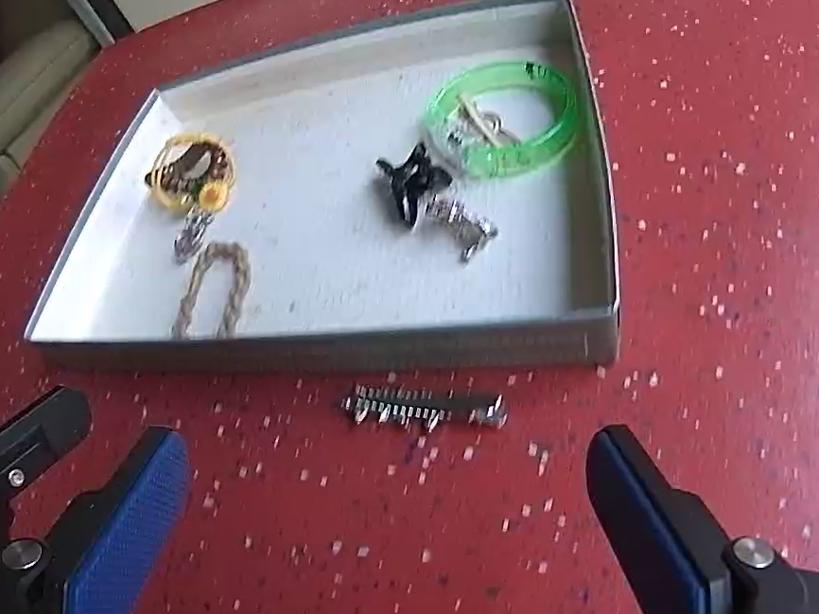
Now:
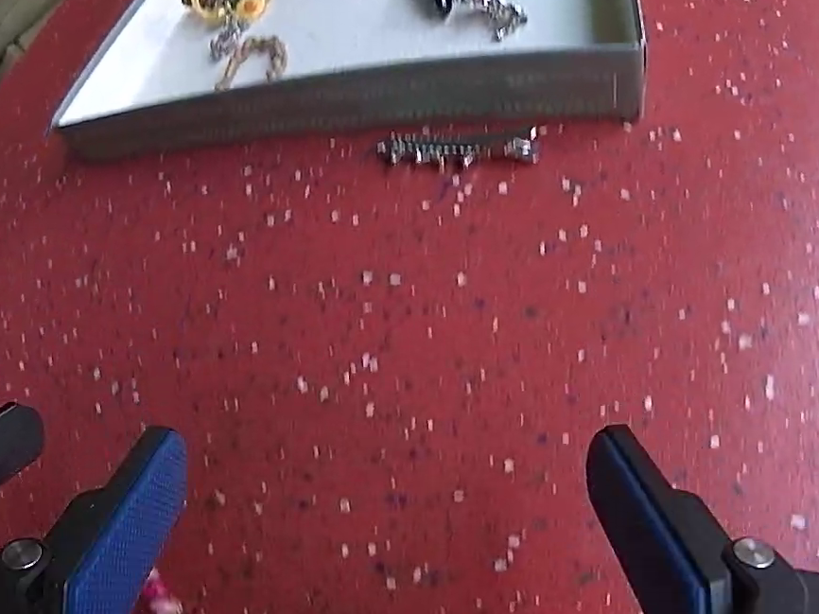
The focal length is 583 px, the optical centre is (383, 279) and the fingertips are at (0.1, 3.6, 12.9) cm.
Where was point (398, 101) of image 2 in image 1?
[360, 357]
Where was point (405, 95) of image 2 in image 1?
[366, 353]
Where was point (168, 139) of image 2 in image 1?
[139, 361]
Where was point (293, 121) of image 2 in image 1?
[260, 358]
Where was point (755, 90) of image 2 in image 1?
[743, 305]
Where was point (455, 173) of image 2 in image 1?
[421, 435]
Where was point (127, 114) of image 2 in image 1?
[93, 344]
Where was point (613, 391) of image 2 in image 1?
out of view
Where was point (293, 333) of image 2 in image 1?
[271, 595]
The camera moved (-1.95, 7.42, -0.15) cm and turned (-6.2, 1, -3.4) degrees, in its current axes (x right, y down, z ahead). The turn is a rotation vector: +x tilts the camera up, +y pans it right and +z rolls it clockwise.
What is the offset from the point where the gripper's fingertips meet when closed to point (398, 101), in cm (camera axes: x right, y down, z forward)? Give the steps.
Match in image 1: (360, 357)
Lens distortion: small
Corrected for the turn = (360, 357) rotated by (6.2, -1, 3.4) degrees = (347, 292)
Disparity in y = 292 − 101 = 191 px
Pixels from centre = 292 − 279 = 13 px
Depth = (focal length × move down − pixels from centre × move ahead) / disparity = (583 × 7.42 − 13 × (-0.15)) / 191 = (4325.86 − (-1.95)) / 191 = 4327.81 / 191 = 22.7 cm
Right of the camera ≈ 0.6 cm
Down from the camera ≈ -7.1 cm
From the fingertips = (right, down, depth) − fingertips = (0.6, -7.1, 22.7) − (0.1, 3.6, 12.9) = (0.5, -10.7, 9.8) cm
Would closing now pinch that exact spot? no
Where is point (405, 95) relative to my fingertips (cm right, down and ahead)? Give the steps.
Match in image 1: (366, 353)
Lens distortion: small
Corrected for the turn = (366, 353) rotated by (6.2, -1, 3.4) degrees = (354, 288)
Disparity in y = 288 − 95 = 193 px
Pixels from centre = 288 − 279 = 9 px
Depth = (focal length × move down − pixels from centre × move ahead) / disparity = (583 × 7.42 − 9 × (-0.15)) / 193 = (4325.86 − (-1.35)) / 193 = 4327.21 / 193 = 22.4 cm
Right of the camera ≈ 0.8 cm
Down from the camera ≈ -7.3 cm
From the fingertips = (right, down, depth) − fingertips = (0.8, -7.3, 22.4) − (0.1, 3.6, 12.9) = (0.7, -10.9, 9.5) cm
Would closing now pinch that exact spot? no
